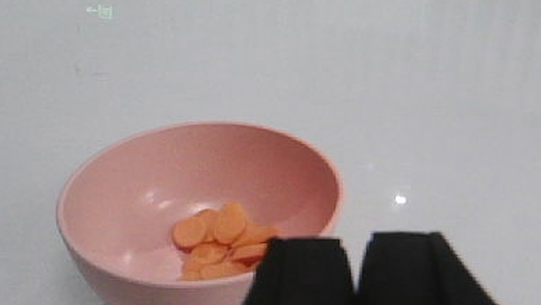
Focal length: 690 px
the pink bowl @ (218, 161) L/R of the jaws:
left
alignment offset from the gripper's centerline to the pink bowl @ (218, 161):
left 7.5 centimeters and down 10.1 centimeters
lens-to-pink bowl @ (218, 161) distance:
39.5 centimeters
